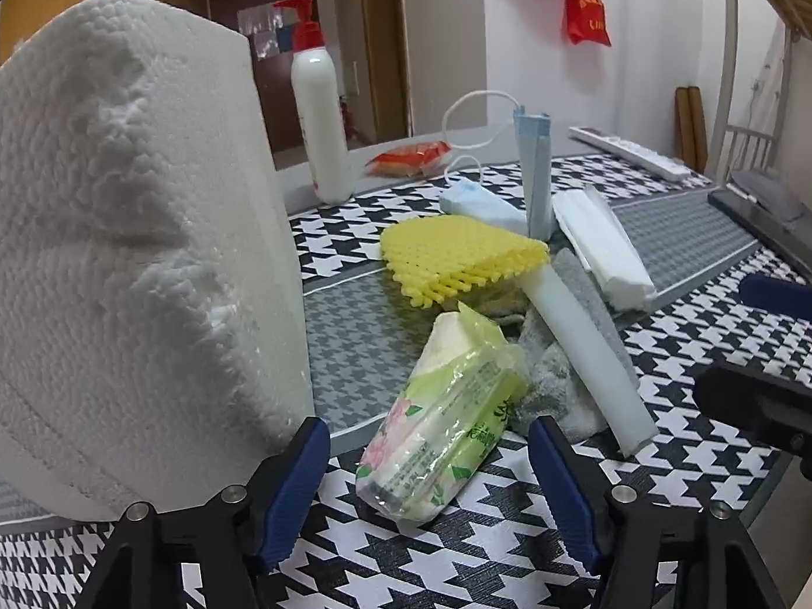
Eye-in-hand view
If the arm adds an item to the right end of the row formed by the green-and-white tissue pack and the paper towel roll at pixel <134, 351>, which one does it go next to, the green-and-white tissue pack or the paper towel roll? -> the green-and-white tissue pack
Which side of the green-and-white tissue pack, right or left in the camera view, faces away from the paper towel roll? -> right
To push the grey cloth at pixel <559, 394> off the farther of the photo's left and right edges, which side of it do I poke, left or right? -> right
